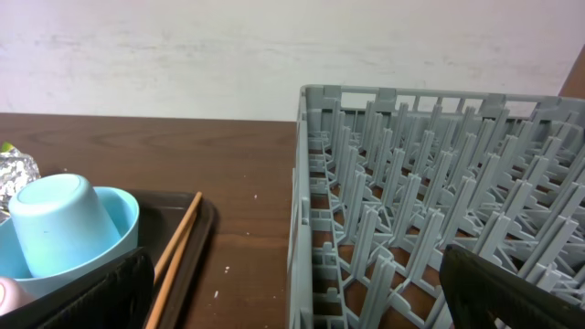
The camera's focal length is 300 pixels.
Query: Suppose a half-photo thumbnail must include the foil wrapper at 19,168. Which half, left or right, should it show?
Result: left
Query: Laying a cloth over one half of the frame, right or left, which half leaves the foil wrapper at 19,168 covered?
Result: left
